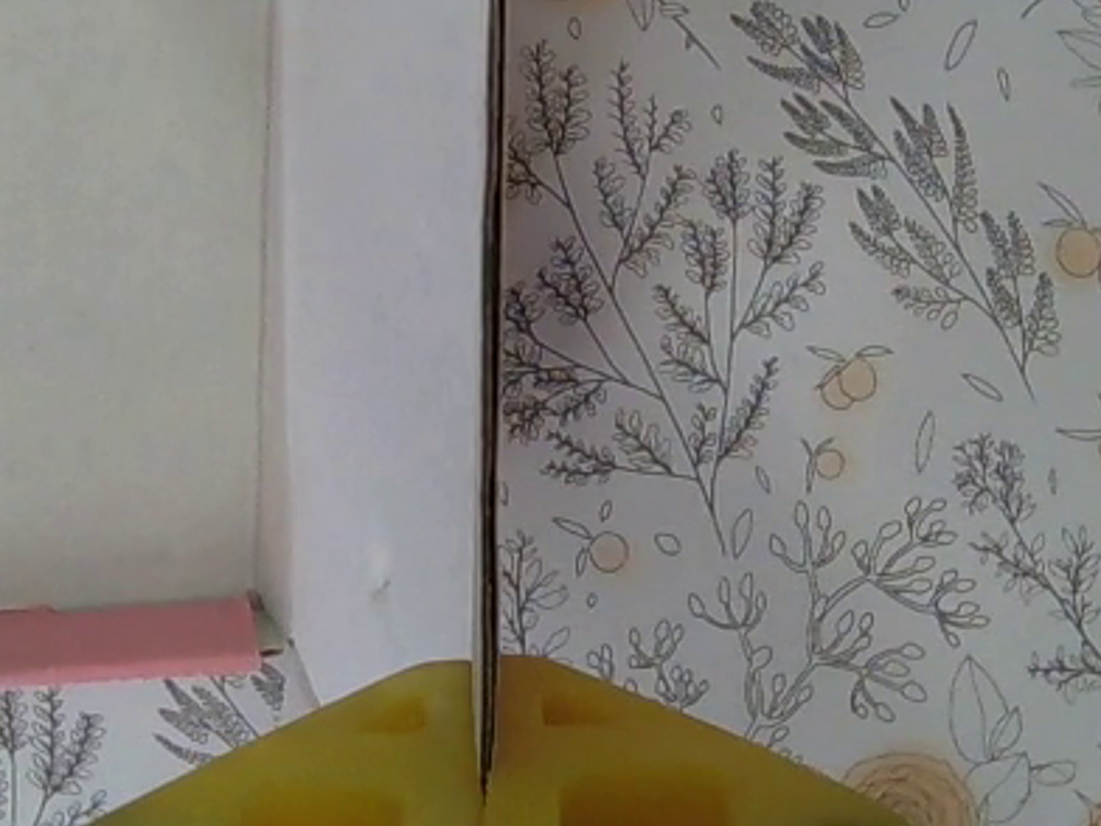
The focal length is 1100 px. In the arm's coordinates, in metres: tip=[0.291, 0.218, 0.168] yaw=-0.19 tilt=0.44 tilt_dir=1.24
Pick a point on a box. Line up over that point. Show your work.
Box: pixel (23, 66)
Going straight down, the gripper lands at: (425, 454)
Error right in the picture ≈ -0.088 m
Error up in the picture ≈ 0.087 m
Picture right, in the arm's axes = (cos(yaw), sin(yaw)) = (cos(-0.19), sin(-0.19)) = (0.982, -0.189)
Picture up, in the arm's axes = (-sin(yaw), cos(yaw)) = (0.189, 0.982)
Move = error right * picture right + error up * picture up = -0.088 * (0.982, -0.189) + 0.087 * (0.189, 0.982) = (-0.070, 0.102) m
New position = tip + move = (0.291, 0.218) + (-0.070, 0.102) = (0.221, 0.320) m
Distance to move = sqrt((-0.070)^2 + 0.102^2) = 0.124 m
Lined up before moving (within 0.02 m)? 0.124 >= 0.02, so no
